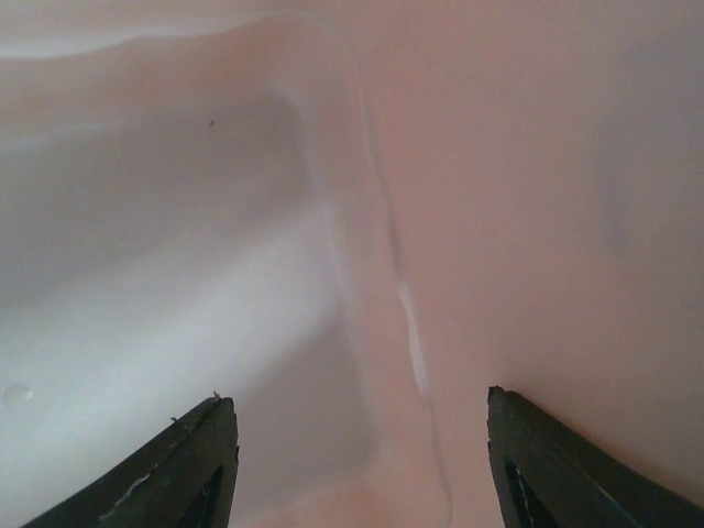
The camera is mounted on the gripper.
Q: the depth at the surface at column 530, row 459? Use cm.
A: From the viewpoint of this photo, the surface at column 530, row 459 is 7.1 centimetres away.
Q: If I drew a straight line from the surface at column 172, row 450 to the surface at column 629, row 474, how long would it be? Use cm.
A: Going straight from the surface at column 172, row 450 to the surface at column 629, row 474 covers 6.7 centimetres.
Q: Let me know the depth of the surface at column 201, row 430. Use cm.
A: The surface at column 201, row 430 is at a depth of 7.7 centimetres.
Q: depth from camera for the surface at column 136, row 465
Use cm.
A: In this image, the depth of the surface at column 136, row 465 is roughly 6.4 centimetres.
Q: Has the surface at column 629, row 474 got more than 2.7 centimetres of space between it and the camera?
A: yes
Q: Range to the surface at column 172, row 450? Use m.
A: The surface at column 172, row 450 appears at a camera distance of 0.068 metres.
